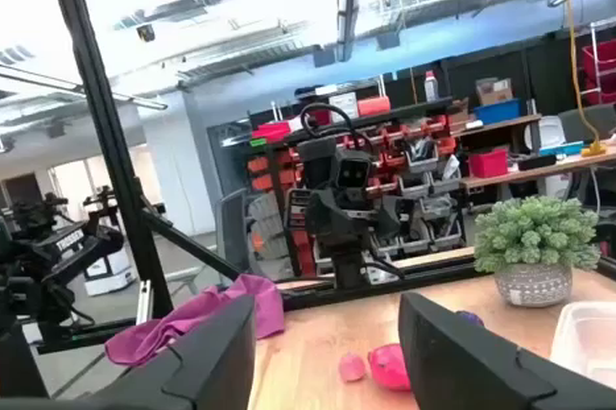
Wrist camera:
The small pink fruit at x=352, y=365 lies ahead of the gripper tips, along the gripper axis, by 32.4 centimeters.
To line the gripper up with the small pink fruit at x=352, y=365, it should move 6.7 centimeters right and 26.2 centimeters down.
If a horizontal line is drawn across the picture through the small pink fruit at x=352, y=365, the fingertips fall above it.
